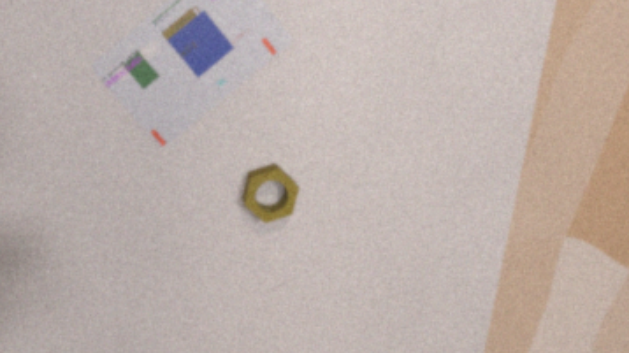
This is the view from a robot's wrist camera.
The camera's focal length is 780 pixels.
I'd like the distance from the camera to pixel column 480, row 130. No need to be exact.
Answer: approx. 17 inches
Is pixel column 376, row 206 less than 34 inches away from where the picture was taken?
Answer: yes
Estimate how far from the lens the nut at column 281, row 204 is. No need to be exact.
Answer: approx. 16 inches
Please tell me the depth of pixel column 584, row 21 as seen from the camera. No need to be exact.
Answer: approx. 17 inches
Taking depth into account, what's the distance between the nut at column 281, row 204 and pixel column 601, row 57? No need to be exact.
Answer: approx. 7 inches
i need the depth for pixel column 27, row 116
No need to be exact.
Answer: approx. 15 inches
